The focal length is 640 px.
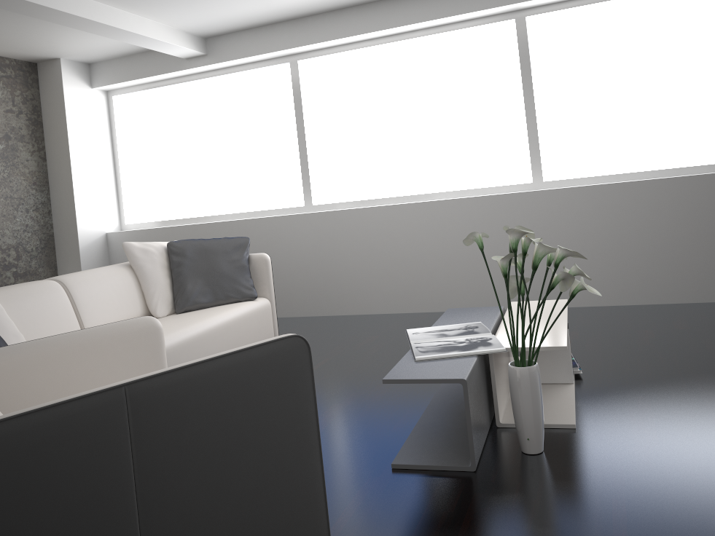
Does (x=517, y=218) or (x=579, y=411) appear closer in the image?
(x=579, y=411)

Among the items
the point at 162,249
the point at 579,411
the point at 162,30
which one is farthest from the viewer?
the point at 162,30

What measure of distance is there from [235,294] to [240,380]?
2688 millimetres

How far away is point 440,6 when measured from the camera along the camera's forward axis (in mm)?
4738

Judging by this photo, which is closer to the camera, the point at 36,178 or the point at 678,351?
the point at 678,351

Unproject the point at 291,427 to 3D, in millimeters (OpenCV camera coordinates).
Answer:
(-152, 363, 1529)

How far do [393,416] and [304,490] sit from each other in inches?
53.2

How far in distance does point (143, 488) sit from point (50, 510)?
171 mm

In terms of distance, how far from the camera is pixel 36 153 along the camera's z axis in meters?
5.74

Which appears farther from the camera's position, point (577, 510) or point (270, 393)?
point (577, 510)

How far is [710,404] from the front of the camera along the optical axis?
2.63 meters

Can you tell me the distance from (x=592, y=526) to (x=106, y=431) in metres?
1.33

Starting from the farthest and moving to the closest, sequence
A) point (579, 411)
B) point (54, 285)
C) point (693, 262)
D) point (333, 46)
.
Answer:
point (333, 46)
point (693, 262)
point (54, 285)
point (579, 411)

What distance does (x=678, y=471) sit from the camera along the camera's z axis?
2112 mm

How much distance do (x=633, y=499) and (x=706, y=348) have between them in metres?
1.74

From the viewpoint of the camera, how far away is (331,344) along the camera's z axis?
4370mm

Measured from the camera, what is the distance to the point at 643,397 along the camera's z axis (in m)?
2.79

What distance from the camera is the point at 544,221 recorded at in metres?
4.71

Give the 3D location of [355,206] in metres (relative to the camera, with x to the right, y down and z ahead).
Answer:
(-0.02, -0.52, 5.44)

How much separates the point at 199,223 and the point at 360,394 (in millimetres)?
3072

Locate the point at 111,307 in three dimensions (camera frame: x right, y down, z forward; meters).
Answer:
(-1.37, 0.22, 3.63)

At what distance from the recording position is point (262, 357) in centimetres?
147

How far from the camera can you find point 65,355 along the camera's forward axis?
1.86m
